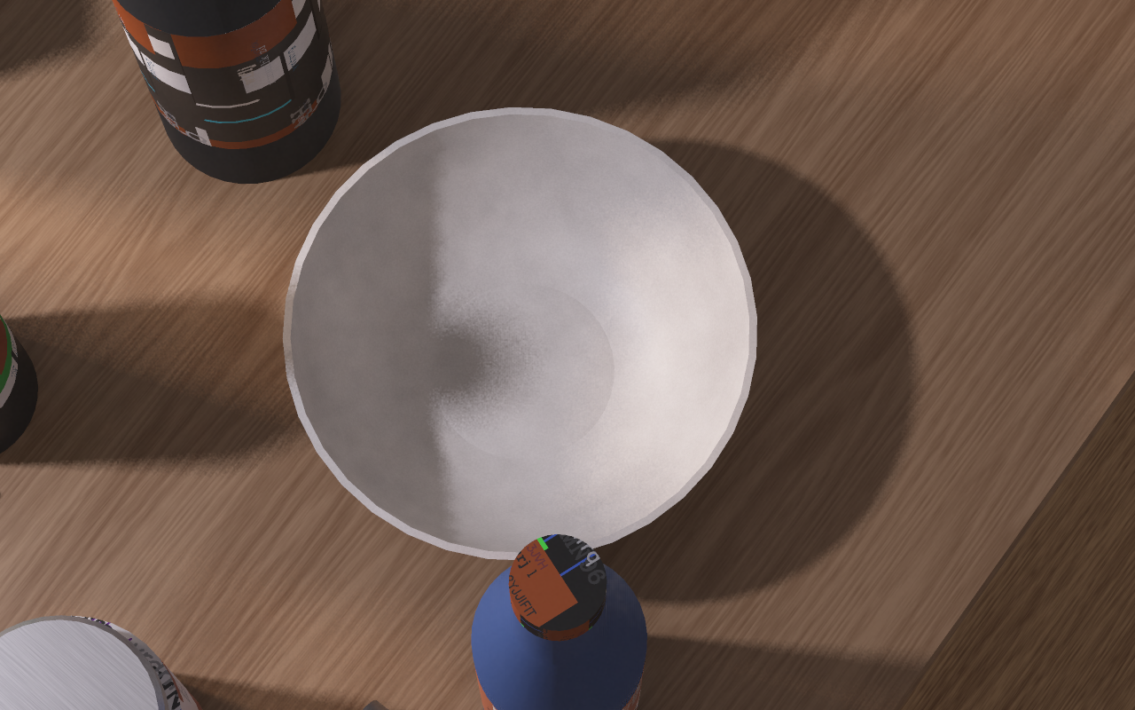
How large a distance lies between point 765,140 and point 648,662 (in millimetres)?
226

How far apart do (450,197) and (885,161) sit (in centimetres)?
18.4

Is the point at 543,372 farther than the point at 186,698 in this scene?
Yes

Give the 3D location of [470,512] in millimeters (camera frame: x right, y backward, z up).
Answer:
(-38, -1001, -62)

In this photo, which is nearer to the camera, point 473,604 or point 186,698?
point 186,698

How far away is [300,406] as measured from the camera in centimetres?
97.1

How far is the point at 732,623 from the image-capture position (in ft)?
3.309

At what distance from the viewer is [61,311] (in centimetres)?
104.7

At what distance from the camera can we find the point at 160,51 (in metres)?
0.940

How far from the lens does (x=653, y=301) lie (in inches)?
40.66

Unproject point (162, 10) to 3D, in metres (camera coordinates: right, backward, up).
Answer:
(-0.143, -0.900, 0.122)

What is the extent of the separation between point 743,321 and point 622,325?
0.069 m

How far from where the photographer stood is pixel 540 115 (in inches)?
39.57

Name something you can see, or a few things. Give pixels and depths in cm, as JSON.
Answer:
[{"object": "bowl", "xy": [520, 332], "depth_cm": 103.9}]

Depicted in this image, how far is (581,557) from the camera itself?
2.561 ft

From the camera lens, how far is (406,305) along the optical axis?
1037 mm

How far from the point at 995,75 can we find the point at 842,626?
0.805ft
